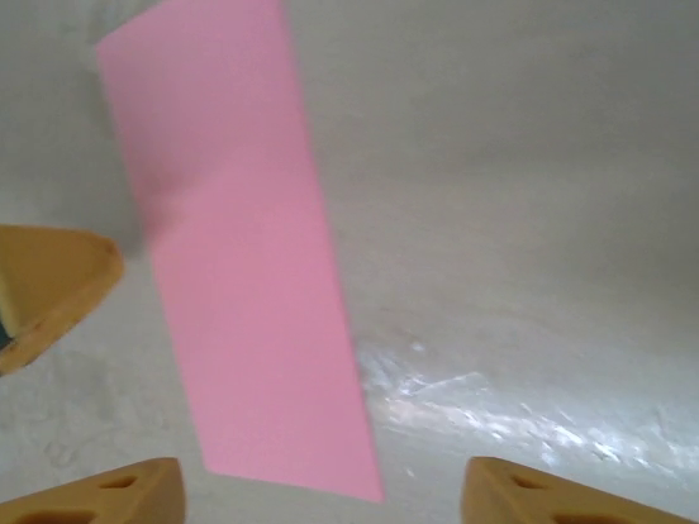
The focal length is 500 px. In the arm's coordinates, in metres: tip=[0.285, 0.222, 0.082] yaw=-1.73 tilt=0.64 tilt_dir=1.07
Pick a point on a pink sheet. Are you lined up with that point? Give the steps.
Pink sheet: at (199, 75)
Going straight down, the gripper lands at: (463, 360)
Offset right in the picture ≈ -0.105 m
Offset up in the picture ≈ 0.090 m
Picture right, in the arm's axes = (cos(yaw), sin(yaw)) = (cos(-1.73), sin(-1.73)) = (-0.159, -0.987)
Picture up, in the arm's axes = (-sin(yaw), cos(yaw)) = (0.987, -0.159)
Move = offset right * picture right + offset up * picture up = -0.105 * (-0.159, -0.987) + 0.090 * (0.987, -0.159) = (0.106, 0.089) m
Target = tip + move = (0.285, 0.222) + (0.106, 0.089) = (0.391, 0.311) m
Length of the move = sqrt(0.106^2 + 0.089^2) = 0.138 m
Lined up (within 0.02 m)? 0.138 >= 0.02, so no
